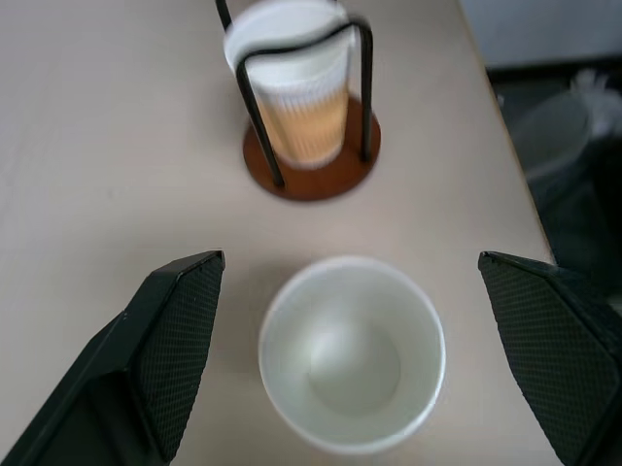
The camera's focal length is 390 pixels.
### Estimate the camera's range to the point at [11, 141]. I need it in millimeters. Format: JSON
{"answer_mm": 336}

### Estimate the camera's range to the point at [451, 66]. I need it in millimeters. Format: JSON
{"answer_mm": 312}

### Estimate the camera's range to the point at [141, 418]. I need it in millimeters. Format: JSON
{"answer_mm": 62}

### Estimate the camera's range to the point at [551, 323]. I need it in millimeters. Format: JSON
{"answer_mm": 73}

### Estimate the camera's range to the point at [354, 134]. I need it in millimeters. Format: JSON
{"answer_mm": 284}

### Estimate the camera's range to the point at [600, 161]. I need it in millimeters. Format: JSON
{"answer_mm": 396}

